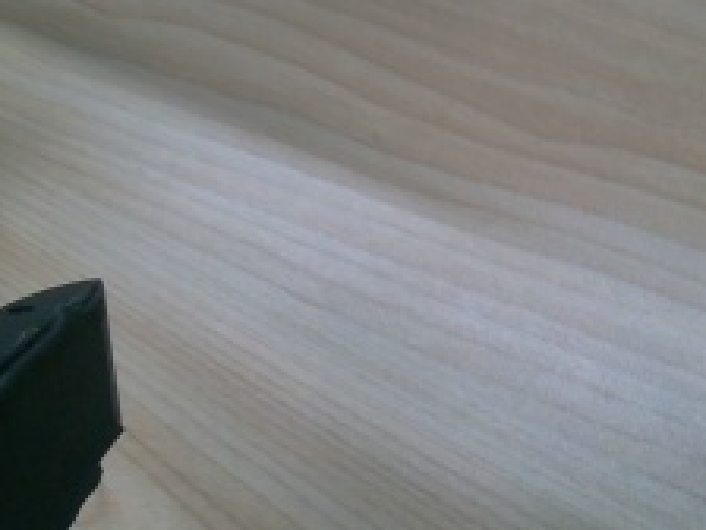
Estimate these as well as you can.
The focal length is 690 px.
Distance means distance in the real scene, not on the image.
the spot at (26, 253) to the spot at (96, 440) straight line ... 94 millimeters.
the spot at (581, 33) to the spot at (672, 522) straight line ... 130 millimeters.
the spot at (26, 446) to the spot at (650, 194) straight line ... 141 millimeters.
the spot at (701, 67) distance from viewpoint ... 179 millimeters.
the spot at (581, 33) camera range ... 188 millimeters.
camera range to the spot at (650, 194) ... 158 millimeters.
